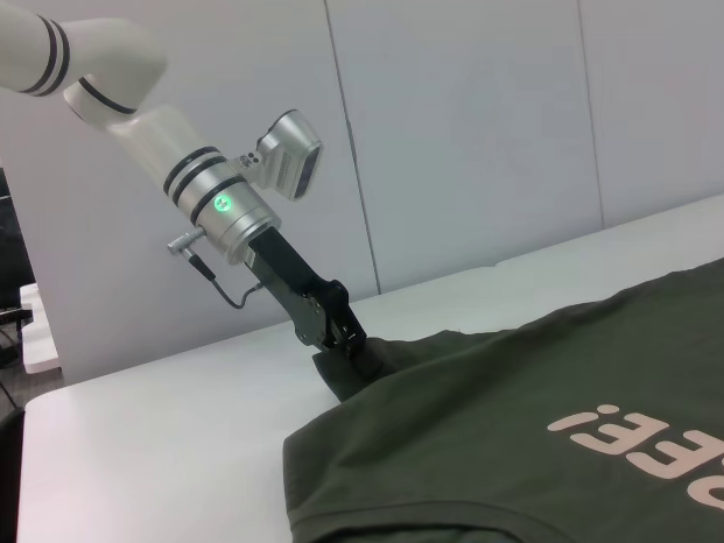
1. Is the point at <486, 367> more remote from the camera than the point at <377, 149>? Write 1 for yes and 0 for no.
0
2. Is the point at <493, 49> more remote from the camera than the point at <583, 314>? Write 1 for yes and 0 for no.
1
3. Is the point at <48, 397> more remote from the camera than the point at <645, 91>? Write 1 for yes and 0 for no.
0
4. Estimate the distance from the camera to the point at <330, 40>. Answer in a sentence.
The point at <330, 40> appears at a camera distance of 894 millimetres.
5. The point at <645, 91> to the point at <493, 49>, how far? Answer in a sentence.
The distance of the point at <645, 91> from the point at <493, 49> is about 277 millimetres.
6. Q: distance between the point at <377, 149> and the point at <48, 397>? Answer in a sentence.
The vector from the point at <377, 149> to the point at <48, 397> has a length of 489 millimetres.
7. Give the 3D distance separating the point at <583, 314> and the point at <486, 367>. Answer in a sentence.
The 3D distance between the point at <583, 314> and the point at <486, 367> comes to 134 millimetres.
